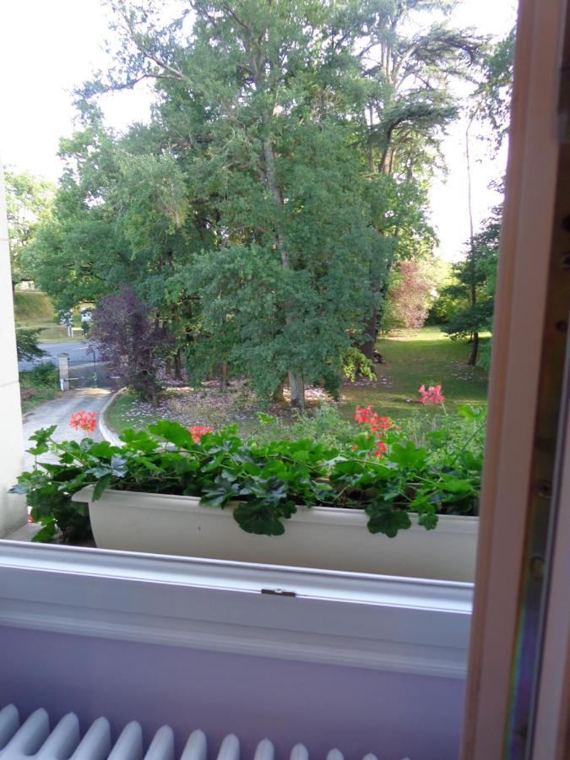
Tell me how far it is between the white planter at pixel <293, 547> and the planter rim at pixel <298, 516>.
about 0.2 ft
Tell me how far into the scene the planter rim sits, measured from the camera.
about 4.2 ft
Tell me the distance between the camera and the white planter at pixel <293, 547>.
about 4.3 ft
